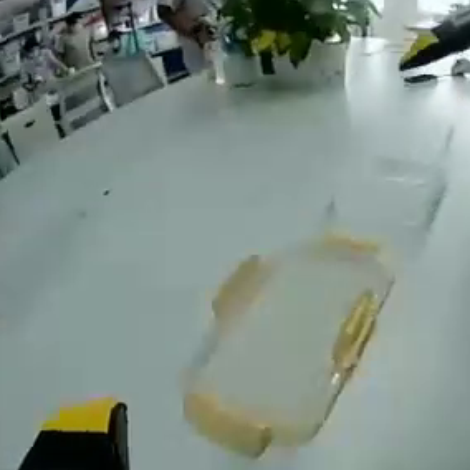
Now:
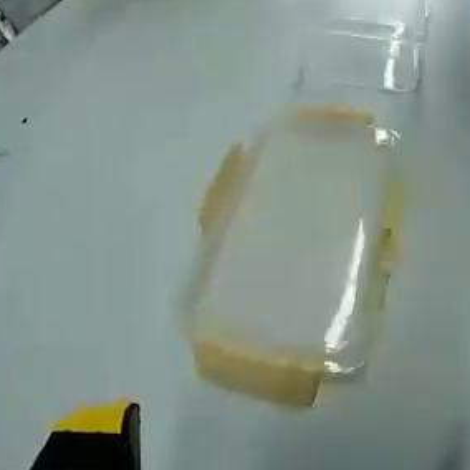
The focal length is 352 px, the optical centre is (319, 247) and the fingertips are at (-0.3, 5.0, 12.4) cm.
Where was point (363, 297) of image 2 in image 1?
[329, 384]
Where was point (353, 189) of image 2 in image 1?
[345, 303]
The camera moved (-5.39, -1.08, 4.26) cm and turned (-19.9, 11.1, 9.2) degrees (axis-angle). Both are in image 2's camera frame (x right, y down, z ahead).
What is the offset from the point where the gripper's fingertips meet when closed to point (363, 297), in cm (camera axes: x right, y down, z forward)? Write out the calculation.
Match in image 1: (329, 384)
Lens distortion: small
Corrected for the turn = (329, 384) rotated by (19.9, -11.1, -9.2) degrees = (273, 258)
Disparity in x = 273 - 363 = -90 px
Pixels from centre = 273 - 319 = -46 px
Depth = (focal length · move right - pixels from centre · move ahead) / disparity = (352 · (-5.39) - (-46) · 4.26) / (-90) = (-1897.28 - (-195.96)) / (-90) = -1701.32 / (-90) = 18.9 cm
Right of the camera = (x - centre x) · depth / focal length = (363 - 319) · 18.9 / 352 = 2.4 cm
Down from the camera = (y - centre y) · depth / focal length = (297 - 247) · 18.9 / 352 = 2.7 cm
Offset = (right, down, depth) - fingertips = (2.4, 2.7, 18.9) - (-0.3, 5.0, 12.4) = (2.7, -2.3, 6.5) cm
Would closing now pinch that exact spot? no
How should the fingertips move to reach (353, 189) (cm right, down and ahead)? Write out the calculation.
Match in image 1: (345, 303)
Lens distortion: small
Corrected for the turn = (345, 303) rotated by (19.9, -11.1, -9.2) degrees = (275, 180)
Disparity in x = 275 - 353 = -78 px
Pixels from centre = 275 - 319 = -44 px
Depth = (focal length · move right - pixels from centre · move ahead) / disparity = (352 · (-5.39) - (-44) · 4.26) / (-78) = (-1897.28 - (-187.44)) / (-78) = -1709.84 / (-78) = 21.9 cm
Right of the camera = (x - centre x) · depth / focal length = (353 - 319) · 21.9 / 352 = 2.1 cm
Down from the camera = (y - centre y) · depth / focal length = (189 - 247) · 21.9 / 352 = -3.6 cm
Offset = (right, down, depth) - fingertips = (2.1, -3.6, 21.9) - (-0.3, 5.0, 12.4) = (2.4, -8.6, 9.5) cm
Would closing now pinch that exact spot? no
